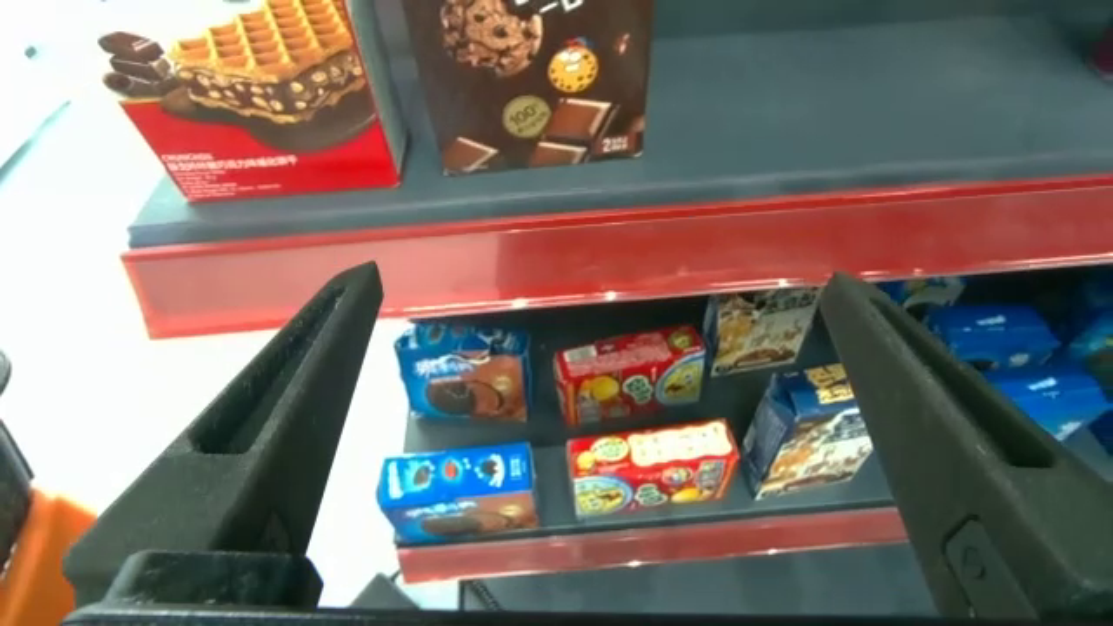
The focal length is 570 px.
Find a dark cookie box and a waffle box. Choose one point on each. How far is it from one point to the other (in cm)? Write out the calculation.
Dark cookie box: at (529, 79), depth ≈ 21.5 cm
Waffle box: at (253, 87), depth ≈ 20.6 cm
Difference in the image plane ≈ 10.1 cm
Depth difference = 21.5 - 20.6 = 0.9 cm
Total distance = √(difference in the image plane² + depth difference²) = √(10.1² + 0.9²) = 10.1 cm
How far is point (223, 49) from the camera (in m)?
0.195
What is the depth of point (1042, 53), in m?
0.290
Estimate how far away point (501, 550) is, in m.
0.520
